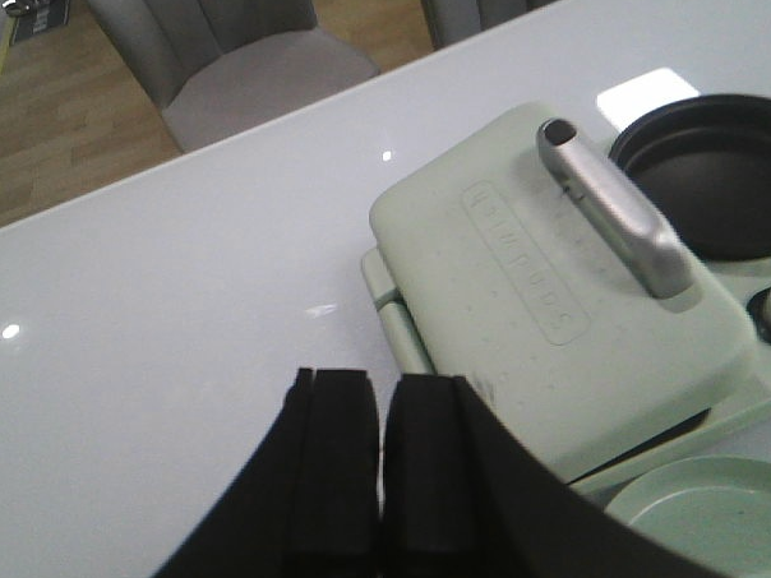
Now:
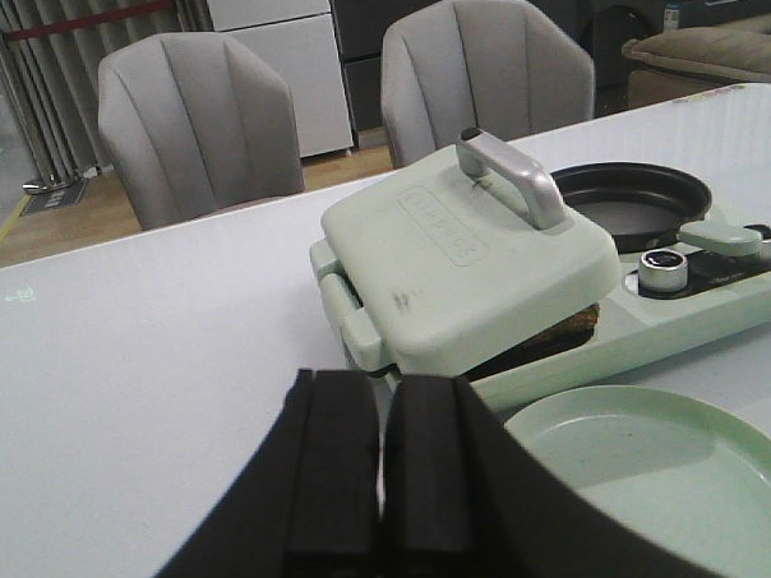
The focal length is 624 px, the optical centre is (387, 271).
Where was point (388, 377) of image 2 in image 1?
hidden
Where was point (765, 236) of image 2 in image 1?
out of view
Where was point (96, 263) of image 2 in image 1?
[113, 214]
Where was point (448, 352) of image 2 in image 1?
hidden
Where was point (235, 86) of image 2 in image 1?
out of view
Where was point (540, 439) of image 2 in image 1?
[642, 518]
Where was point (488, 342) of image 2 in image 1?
[594, 454]
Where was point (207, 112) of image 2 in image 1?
out of view
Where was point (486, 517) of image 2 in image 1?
on the gripper
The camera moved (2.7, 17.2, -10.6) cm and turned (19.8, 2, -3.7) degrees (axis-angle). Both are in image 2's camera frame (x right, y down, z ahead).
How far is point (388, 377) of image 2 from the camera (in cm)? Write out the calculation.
In image 1: hidden, so can't triangulate
Estimated depth: about 43.3 cm
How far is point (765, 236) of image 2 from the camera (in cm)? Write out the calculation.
In image 1: out of view, so can't triangulate
Estimated depth: about 47.6 cm
